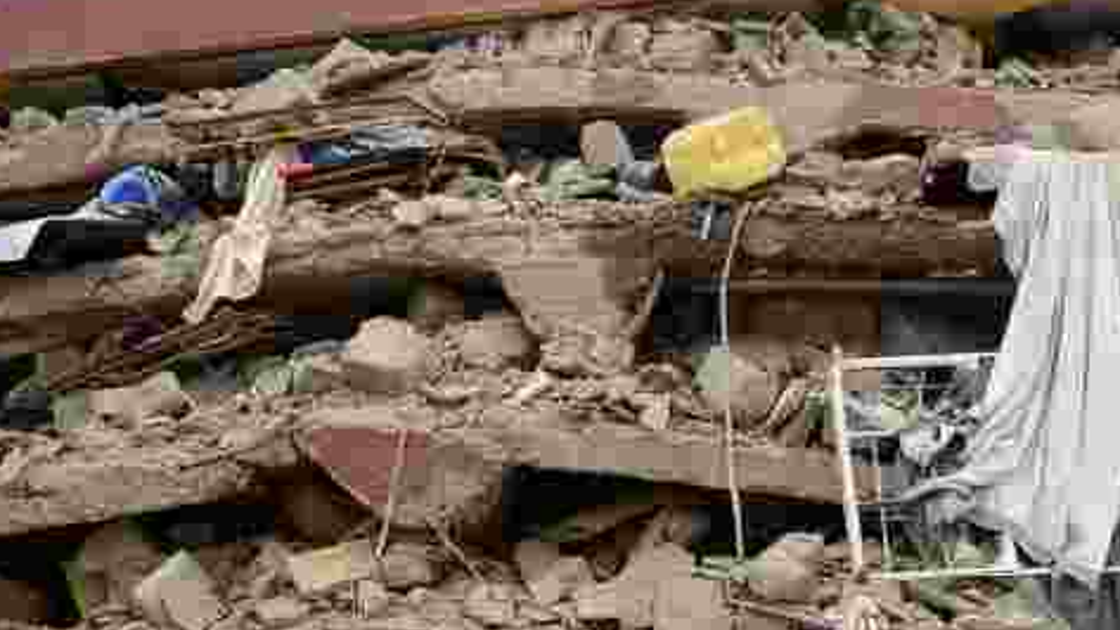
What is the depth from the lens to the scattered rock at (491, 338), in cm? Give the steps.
Edges: (448, 338), (533, 339)
Real size parallel to the image plane ≈ 34.1 cm
Apparent size = √((533 − 448)² + (339 − 338)²) = 85 px
Focal length ≈ 2850 px
Distance = focal length × real size / apparent size = 2850 × 34.1 / 85 = 1143.4 cm
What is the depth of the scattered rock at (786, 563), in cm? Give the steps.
Edges: (745, 567), (825, 567)
Real size parallel to the image plane ≈ 29.5 cm
Apparent size = 825 − 745 = 80 px
Distance = focal length × real size / apparent size = 2850 × 29.5 / 80 = 1050.9 cm
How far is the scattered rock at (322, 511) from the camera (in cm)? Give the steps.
Edges: (277, 513), (366, 513)
Real size parallel to the image plane ≈ 35.9 cm
Apparent size = 366 − 277 = 89 px
Distance = focal length × real size / apparent size = 2850 × 35.9 / 89 = 1149.6 cm
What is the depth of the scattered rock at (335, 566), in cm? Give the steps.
Edges: (281, 577), (376, 560)
Real size parallel to the image plane ≈ 37.4 cm
Apparent size = √((376 − 281)² + (577 − 560)²) = 97 px
Distance = focal length × real size / apparent size = 2850 × 37.4 / 97 = 1098.9 cm
